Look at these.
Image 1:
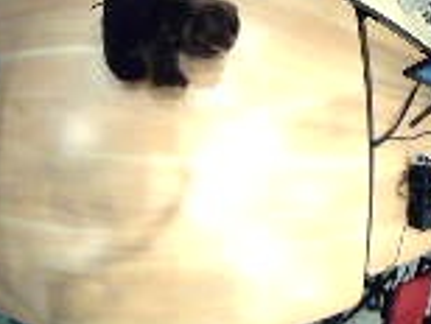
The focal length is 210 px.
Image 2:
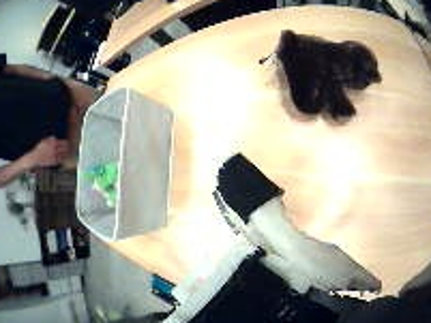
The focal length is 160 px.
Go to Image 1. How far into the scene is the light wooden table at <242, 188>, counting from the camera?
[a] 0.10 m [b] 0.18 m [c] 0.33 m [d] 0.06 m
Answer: [c]
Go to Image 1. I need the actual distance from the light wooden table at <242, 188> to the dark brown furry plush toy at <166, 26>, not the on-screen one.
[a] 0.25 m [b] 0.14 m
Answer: [a]
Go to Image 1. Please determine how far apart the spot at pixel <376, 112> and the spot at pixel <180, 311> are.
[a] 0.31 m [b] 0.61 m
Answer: [b]
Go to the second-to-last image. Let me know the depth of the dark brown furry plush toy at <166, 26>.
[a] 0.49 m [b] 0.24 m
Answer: [b]
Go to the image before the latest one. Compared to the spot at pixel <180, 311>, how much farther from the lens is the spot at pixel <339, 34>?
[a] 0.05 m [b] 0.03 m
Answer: [a]
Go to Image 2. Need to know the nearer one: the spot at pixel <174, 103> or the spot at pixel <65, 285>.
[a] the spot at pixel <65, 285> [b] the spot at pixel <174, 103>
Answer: [b]
